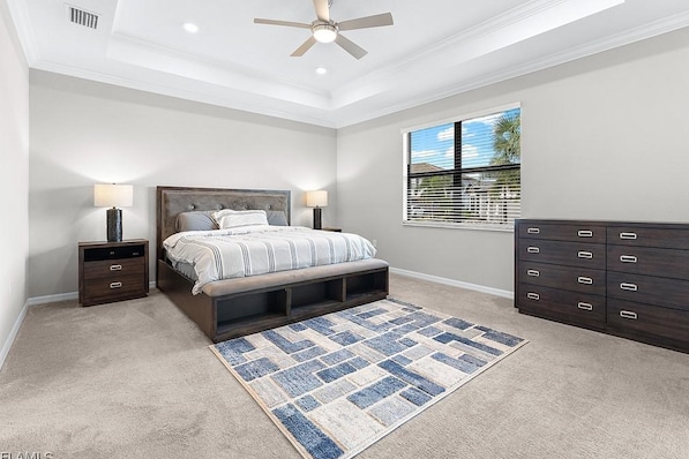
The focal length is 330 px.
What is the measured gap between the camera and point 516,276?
3.38m

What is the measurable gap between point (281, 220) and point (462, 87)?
10.3 feet

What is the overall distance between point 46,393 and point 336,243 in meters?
2.42

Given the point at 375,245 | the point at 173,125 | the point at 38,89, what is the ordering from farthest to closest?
the point at 375,245 → the point at 173,125 → the point at 38,89

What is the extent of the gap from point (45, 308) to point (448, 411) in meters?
4.00

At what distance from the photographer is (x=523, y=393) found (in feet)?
6.34

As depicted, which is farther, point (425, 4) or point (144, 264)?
point (144, 264)

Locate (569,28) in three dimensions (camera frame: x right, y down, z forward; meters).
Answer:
(1.95, -1.75, 2.89)

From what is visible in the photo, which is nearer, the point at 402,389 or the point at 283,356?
the point at 402,389

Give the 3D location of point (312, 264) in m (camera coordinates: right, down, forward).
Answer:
(-0.32, 0.35, 3.31)

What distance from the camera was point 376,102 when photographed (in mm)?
4933

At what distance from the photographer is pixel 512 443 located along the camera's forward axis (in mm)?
1533

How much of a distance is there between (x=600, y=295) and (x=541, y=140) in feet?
5.59

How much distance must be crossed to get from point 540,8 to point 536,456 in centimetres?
343

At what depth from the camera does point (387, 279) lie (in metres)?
3.82

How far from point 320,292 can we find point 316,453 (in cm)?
207

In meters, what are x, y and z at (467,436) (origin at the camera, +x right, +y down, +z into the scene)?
(0.58, 0.97, 1.58)

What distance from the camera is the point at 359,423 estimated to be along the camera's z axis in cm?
166

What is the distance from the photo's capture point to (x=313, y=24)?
2771 millimetres

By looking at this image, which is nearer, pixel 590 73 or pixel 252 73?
pixel 590 73

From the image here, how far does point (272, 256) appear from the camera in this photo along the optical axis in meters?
3.03

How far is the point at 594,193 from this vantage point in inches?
128

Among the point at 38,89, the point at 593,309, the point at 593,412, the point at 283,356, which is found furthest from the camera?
the point at 38,89
